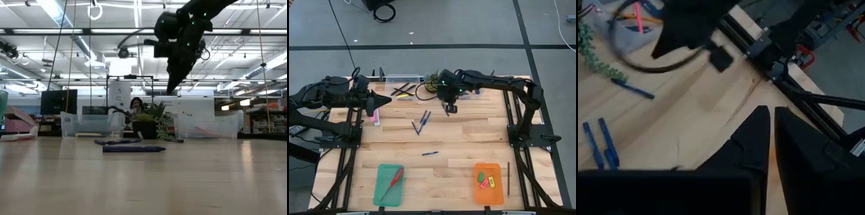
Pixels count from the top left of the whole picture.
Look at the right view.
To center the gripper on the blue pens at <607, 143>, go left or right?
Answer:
left
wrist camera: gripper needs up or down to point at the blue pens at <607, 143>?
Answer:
down
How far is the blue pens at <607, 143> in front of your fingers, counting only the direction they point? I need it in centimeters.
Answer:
27cm
